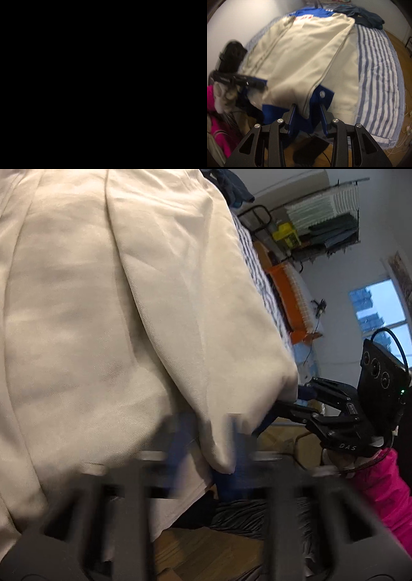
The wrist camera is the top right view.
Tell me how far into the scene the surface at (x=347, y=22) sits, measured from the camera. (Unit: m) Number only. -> 0.240
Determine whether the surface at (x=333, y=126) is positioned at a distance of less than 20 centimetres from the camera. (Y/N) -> Y
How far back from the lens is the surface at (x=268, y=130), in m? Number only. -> 0.063
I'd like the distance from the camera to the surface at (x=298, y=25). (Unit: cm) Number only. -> 30.5
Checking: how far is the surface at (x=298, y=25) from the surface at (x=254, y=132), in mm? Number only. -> 417
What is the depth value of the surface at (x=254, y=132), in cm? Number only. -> 5.3
